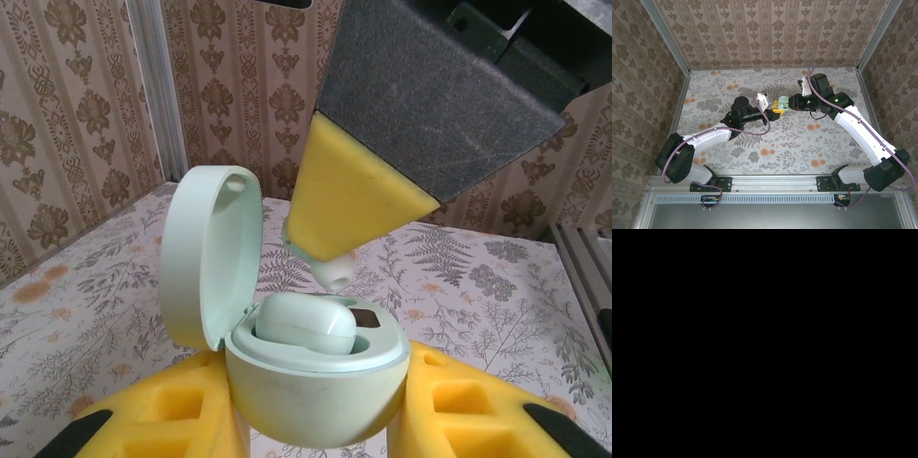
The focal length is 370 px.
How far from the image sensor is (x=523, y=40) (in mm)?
85

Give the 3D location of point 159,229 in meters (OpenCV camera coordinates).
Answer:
(-0.241, -0.002, 0.600)

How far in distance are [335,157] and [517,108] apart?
0.041 metres

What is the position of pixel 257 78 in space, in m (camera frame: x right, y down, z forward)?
(-0.091, -0.267, 0.656)

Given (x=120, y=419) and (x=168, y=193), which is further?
(x=168, y=193)

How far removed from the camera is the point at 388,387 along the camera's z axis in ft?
0.216

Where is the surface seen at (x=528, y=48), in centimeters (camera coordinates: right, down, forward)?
(5.1, -4.2, 8.5)

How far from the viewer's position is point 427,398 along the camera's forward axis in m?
0.064

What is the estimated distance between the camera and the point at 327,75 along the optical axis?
0.082m

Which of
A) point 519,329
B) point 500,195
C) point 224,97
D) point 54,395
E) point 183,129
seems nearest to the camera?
point 54,395

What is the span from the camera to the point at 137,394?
6.7cm

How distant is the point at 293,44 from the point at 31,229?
0.491 m

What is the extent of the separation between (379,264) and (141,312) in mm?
315

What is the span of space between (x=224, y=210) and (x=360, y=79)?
0.045 metres

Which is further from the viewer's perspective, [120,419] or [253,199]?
[253,199]

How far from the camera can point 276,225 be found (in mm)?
611

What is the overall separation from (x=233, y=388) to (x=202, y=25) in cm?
70.7

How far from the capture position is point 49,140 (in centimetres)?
54.5

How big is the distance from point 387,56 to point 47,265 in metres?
0.591

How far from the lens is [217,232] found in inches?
3.67

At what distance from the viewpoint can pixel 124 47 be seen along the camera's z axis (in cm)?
64.0

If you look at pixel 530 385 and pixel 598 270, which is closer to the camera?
pixel 530 385

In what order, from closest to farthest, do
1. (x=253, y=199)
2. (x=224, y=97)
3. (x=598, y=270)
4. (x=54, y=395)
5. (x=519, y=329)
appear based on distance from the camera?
(x=253, y=199), (x=54, y=395), (x=519, y=329), (x=598, y=270), (x=224, y=97)
